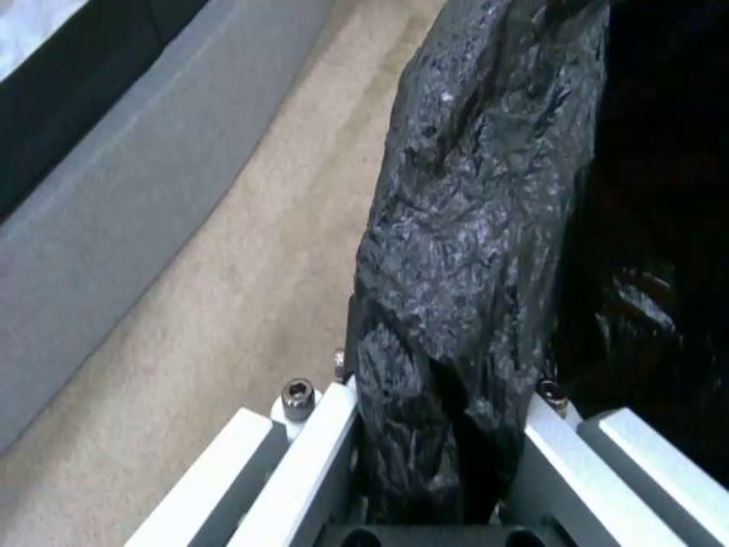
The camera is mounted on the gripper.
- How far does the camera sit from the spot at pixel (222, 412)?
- Approximately 18.8 in
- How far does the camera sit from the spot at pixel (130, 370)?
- Approximately 19.9 in
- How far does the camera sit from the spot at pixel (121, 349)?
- Approximately 20.4 in
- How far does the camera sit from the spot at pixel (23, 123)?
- Approximately 14.1 in
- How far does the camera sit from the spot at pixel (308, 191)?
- Approximately 24.3 in
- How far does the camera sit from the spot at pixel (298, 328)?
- Approximately 20.4 in
